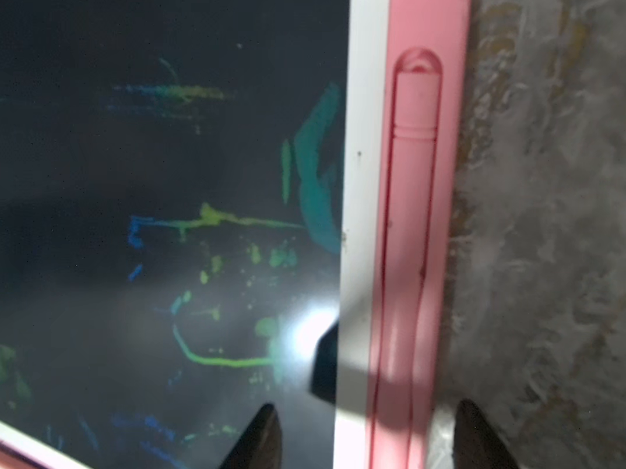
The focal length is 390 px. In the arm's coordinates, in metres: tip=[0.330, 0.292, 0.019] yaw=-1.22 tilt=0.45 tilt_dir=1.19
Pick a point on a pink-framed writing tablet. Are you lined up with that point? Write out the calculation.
Pink-framed writing tablet: pixel (101, 136)
Where the gripper would land: (382, 413)
Error right in the image ≈ -0.086 m
Error up in the image ≈ 0.065 m
Image right, in the arm's axes = (cos(yaw), sin(yaw)) = (cos(-1.22), sin(-1.22)) = (0.344, -0.939)
Image up, in the arm's axes = (-sin(yaw), cos(yaw)) = (0.939, 0.344)
Move = error right · image right + error up · image up = -0.086 · (0.344, -0.939) + 0.065 · (0.939, 0.344) = (0.031, 0.103) m
Goal = tip + move = (0.330, 0.292) + (0.031, 0.103) = (0.361, 0.395) m
Distance to move = √(0.031² + 0.103²) = 0.108 m
Lined up (within 0.02 m)? 0.108 ≥ 0.02, so no
